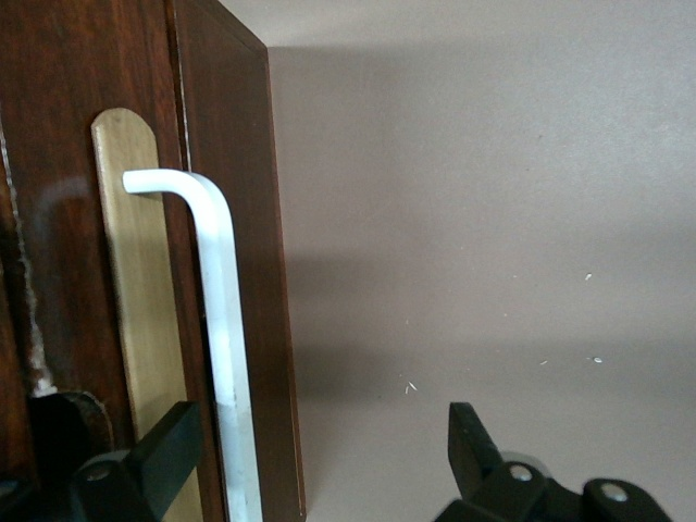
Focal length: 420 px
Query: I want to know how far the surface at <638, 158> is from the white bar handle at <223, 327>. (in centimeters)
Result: 25.2 cm
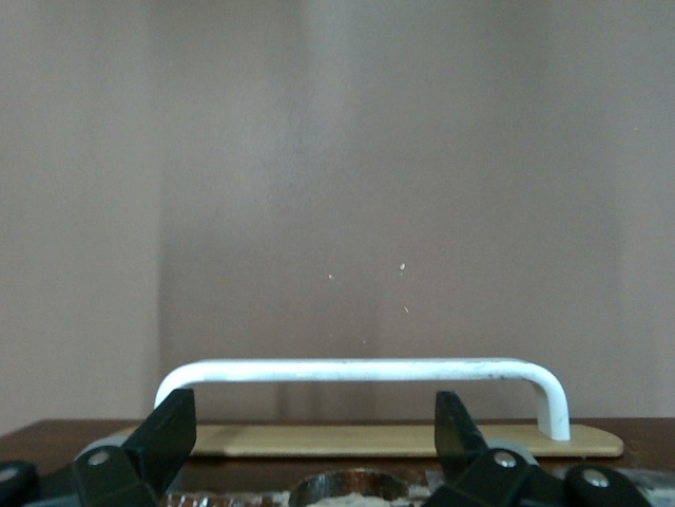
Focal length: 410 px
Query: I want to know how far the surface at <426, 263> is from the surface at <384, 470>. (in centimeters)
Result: 18.5 cm
